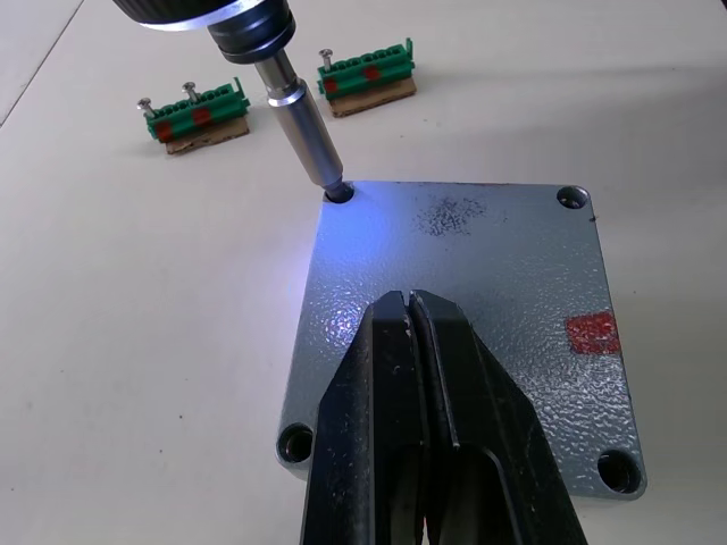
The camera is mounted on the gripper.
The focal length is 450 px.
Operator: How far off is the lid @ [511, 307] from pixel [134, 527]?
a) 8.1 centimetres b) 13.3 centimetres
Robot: b
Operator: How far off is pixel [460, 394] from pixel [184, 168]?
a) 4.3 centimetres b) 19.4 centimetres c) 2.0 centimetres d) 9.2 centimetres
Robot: b
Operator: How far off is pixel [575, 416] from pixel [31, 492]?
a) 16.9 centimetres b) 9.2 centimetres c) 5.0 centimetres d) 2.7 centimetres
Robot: a
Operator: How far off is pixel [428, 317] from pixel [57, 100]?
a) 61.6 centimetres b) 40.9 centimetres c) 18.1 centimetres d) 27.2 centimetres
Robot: d
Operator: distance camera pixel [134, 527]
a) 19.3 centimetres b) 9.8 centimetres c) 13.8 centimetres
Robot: c
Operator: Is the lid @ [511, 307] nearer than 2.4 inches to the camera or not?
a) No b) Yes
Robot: a
